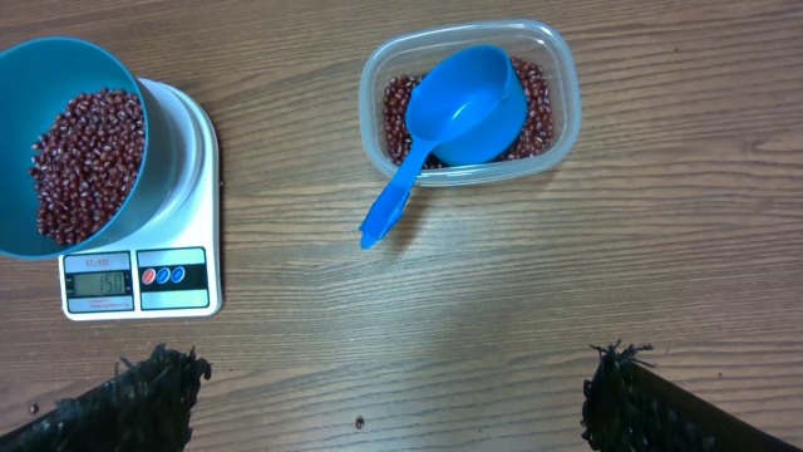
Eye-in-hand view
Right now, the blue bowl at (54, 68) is sixteen inches from the gripper tips.
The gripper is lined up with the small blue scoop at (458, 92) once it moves two inches to the right and one inch up.
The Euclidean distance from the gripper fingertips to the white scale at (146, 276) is fourteen inches.
